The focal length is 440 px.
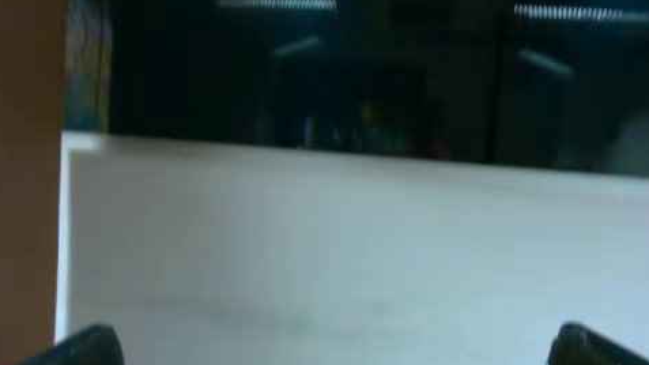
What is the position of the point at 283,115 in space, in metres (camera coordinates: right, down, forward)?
(-0.061, -0.102, 0.676)

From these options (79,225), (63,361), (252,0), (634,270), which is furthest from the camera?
(79,225)

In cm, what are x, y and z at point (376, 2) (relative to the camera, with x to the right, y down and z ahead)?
(7.6, -26.2, 64.2)

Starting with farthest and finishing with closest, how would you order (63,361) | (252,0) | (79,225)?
(79,225)
(252,0)
(63,361)

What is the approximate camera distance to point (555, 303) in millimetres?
598

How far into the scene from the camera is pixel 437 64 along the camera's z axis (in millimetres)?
629

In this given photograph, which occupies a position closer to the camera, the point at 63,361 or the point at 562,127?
the point at 63,361

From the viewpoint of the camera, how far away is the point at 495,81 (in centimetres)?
61.4

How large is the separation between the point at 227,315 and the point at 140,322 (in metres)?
0.152

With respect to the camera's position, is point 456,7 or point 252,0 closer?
point 456,7

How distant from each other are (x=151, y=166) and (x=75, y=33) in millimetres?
243

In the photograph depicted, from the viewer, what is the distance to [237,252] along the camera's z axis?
2.265ft

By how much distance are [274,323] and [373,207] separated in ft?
0.776

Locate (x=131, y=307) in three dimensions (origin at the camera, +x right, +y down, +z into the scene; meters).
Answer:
(-0.315, 0.204, 0.729)

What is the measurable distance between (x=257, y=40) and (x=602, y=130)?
51.0 centimetres

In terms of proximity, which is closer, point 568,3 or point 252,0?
point 568,3

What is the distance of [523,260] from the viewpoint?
605 millimetres

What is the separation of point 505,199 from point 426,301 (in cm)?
18.4

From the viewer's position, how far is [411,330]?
2.095ft

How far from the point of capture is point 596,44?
23.07 inches

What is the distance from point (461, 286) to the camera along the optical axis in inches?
24.53

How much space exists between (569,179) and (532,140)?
71 mm

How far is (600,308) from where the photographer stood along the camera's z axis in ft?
1.923
